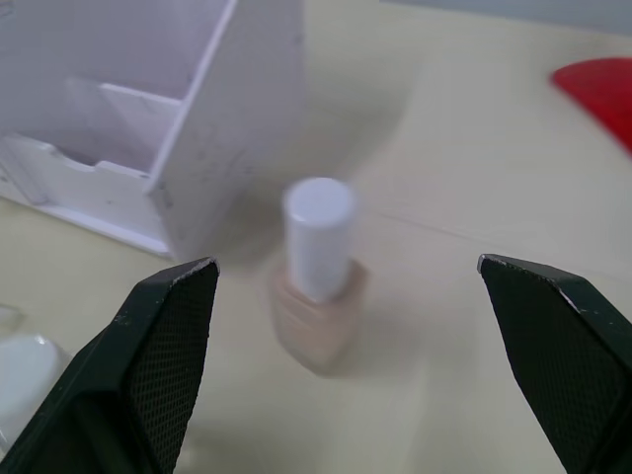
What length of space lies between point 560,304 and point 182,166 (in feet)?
0.610

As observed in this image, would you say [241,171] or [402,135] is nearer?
[241,171]

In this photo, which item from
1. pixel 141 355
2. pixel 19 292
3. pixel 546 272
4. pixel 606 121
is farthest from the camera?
pixel 606 121

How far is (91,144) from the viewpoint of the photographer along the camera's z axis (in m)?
0.275

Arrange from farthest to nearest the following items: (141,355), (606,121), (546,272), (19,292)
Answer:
(606,121)
(19,292)
(546,272)
(141,355)

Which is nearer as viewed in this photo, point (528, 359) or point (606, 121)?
point (528, 359)

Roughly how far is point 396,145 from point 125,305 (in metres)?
0.289

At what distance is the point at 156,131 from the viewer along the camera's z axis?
249 mm

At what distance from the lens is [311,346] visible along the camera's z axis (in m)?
0.181

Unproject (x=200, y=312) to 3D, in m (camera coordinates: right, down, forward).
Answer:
(-0.026, 0.018, 0.087)

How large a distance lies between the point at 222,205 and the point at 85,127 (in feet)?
0.366

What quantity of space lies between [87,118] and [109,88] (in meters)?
0.041

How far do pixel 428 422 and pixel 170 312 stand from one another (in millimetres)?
151

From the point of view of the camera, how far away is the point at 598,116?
1.110 feet

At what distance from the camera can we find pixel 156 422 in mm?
63

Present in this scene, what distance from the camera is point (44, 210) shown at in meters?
0.264

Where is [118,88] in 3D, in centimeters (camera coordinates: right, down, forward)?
(-12.1, -8.7, 23.7)

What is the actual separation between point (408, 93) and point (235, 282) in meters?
0.257

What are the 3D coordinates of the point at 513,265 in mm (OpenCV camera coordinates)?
(45, 8, 87)

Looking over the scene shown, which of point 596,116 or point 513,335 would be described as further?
point 596,116

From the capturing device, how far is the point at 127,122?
25.4cm

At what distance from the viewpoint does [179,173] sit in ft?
0.680

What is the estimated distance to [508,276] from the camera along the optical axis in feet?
0.289
